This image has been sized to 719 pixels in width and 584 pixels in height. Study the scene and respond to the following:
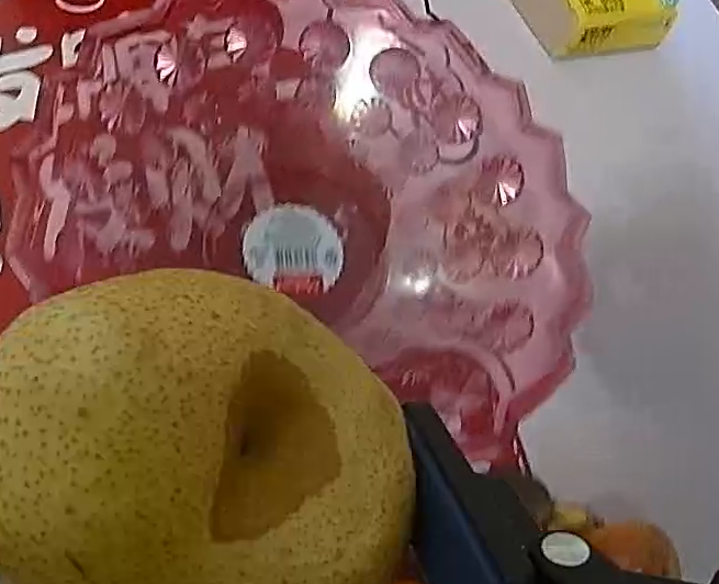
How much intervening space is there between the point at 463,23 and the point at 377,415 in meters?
0.431

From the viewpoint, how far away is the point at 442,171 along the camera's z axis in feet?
1.235

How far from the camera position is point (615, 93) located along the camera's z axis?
488mm

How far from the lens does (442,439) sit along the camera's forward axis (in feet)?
0.353

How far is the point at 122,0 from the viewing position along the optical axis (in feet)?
1.290

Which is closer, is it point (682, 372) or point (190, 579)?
point (190, 579)

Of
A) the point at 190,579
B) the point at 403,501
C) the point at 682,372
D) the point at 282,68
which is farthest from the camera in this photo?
the point at 682,372

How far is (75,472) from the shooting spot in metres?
0.071

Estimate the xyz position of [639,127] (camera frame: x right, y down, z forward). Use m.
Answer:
(0.222, -0.118, 0.481)

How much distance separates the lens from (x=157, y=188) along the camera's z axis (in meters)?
0.339

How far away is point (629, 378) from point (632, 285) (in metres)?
0.062

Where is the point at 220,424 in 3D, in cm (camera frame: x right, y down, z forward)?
(-1.7, 1.7, 8.1)

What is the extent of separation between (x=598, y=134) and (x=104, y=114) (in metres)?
0.342

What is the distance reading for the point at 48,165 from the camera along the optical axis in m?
0.268

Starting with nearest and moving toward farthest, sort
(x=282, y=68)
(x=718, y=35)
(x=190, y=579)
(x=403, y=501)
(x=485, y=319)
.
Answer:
(x=190, y=579) → (x=403, y=501) → (x=485, y=319) → (x=282, y=68) → (x=718, y=35)

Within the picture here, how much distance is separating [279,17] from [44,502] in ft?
1.087

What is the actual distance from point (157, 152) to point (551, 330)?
0.717 feet

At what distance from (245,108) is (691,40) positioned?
0.450 metres

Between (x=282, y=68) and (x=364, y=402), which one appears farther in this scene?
(x=282, y=68)

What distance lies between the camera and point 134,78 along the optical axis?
0.315m

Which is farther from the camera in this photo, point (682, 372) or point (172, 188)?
point (682, 372)

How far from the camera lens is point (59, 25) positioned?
0.373m

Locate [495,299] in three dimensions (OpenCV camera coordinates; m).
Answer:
(0.070, 0.004, 0.343)
